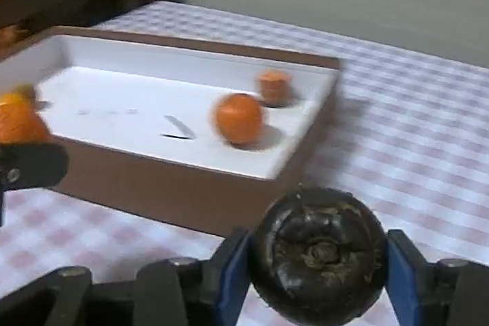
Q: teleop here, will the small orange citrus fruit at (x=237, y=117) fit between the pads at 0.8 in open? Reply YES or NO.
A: NO
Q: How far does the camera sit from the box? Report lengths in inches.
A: 18 in
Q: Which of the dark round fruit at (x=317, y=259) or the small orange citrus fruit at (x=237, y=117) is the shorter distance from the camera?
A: The dark round fruit
